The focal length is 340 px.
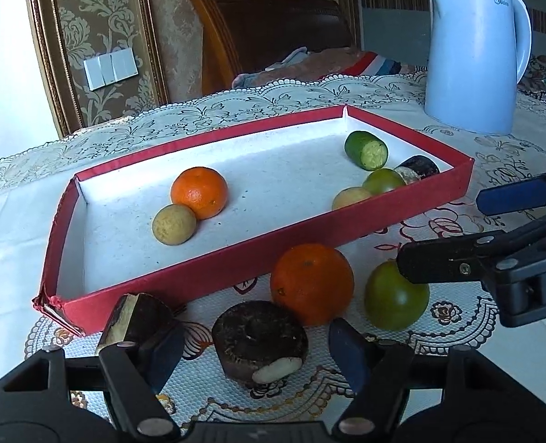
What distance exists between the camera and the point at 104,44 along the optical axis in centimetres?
77.7

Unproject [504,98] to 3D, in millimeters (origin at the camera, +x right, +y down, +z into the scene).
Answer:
(337, -184, 391)

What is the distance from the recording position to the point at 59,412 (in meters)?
0.053

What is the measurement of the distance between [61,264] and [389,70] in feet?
6.627

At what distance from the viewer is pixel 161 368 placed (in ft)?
0.335

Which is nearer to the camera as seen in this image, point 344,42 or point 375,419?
point 375,419

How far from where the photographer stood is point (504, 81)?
0.378 metres

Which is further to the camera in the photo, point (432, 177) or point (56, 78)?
point (56, 78)

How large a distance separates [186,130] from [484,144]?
406 mm

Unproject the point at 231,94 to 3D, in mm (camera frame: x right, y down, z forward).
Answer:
(-75, -238, 603)

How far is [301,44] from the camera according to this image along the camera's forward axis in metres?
1.677

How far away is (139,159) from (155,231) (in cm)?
12.6

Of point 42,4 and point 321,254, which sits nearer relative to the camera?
point 321,254

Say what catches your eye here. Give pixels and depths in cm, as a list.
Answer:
- red tray (215, 267): 17.7 cm
- green fruit (396, 297): 15.3 cm
- dark wedge (135, 318): 14.2 cm
- pale blue kettle (476, 55): 36.9 cm

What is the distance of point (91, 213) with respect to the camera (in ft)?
0.952

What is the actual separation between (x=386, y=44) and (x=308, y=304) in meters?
3.848

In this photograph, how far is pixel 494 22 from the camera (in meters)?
0.334

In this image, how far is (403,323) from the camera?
15.6 centimetres
